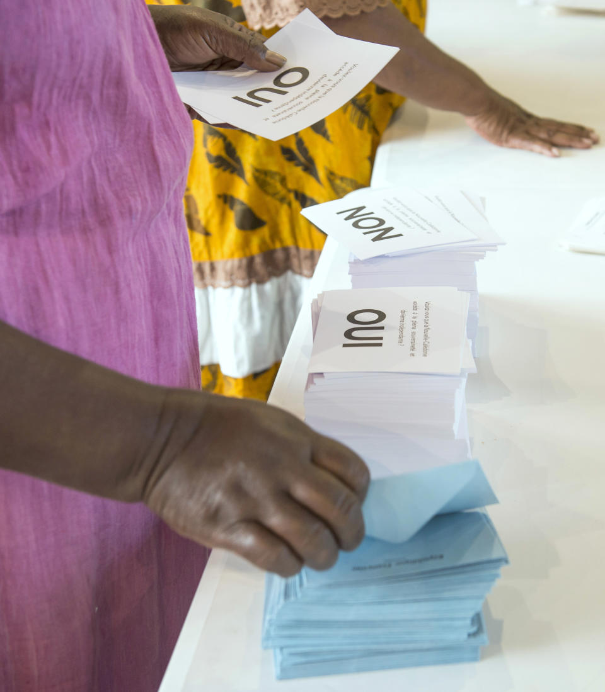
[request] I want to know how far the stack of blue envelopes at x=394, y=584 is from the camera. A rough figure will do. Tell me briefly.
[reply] Roughly 724 mm.
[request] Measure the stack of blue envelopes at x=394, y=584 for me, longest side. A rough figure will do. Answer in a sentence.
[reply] It's about 170 mm long.
